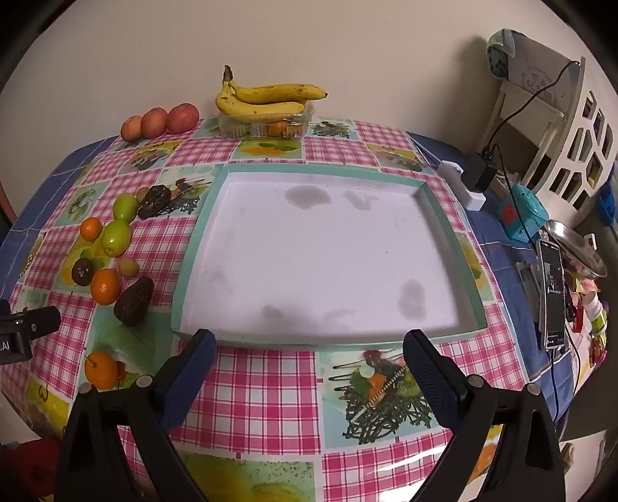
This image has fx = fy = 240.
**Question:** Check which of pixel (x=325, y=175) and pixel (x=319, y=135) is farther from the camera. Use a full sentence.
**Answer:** From the camera's viewpoint, the farther of pixel (x=325, y=175) and pixel (x=319, y=135) is pixel (x=319, y=135).

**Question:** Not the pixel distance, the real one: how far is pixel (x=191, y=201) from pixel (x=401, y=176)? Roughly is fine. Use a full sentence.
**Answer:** Measured point to point, pixel (x=191, y=201) and pixel (x=401, y=176) are 286 mm apart.

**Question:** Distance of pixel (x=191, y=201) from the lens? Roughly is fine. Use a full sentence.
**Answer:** The distance between the camera and pixel (x=191, y=201) comes out to 276 mm.

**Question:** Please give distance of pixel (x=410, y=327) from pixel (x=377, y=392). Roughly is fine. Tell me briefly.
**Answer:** The straight-line distance between pixel (x=410, y=327) and pixel (x=377, y=392) is 68 mm.

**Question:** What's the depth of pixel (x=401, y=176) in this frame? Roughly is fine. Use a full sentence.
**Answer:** In this image, the depth of pixel (x=401, y=176) is roughly 293 mm.

